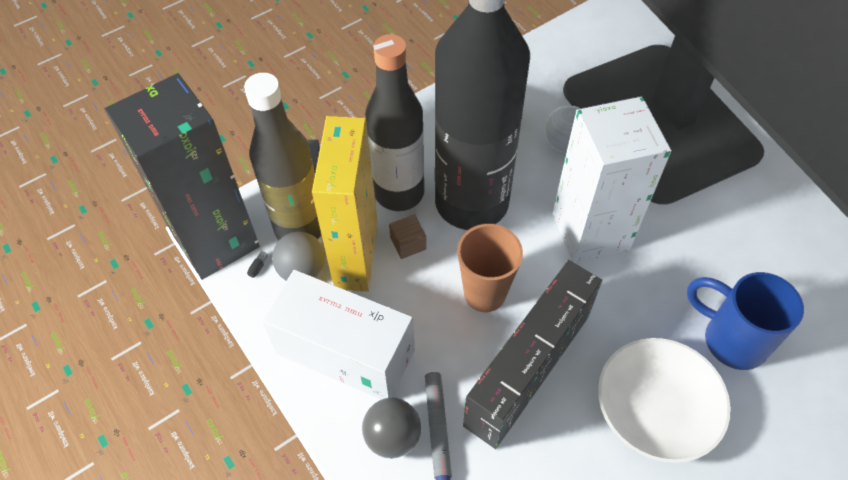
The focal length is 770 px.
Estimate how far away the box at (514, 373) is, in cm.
74.7
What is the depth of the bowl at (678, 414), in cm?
70.8
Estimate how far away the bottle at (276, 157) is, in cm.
75.7
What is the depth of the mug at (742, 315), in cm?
73.2
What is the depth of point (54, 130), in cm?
190.8
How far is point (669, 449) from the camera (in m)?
0.74
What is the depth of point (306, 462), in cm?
146.6
